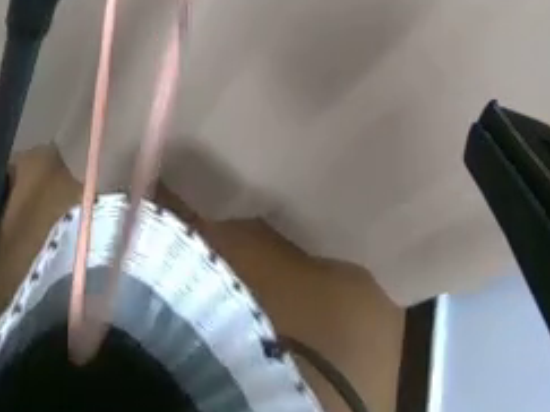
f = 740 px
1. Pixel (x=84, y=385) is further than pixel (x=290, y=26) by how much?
Something like 144 mm.
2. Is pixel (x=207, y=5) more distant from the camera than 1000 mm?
no
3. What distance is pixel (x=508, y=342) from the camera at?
I'd estimate 1053 mm.
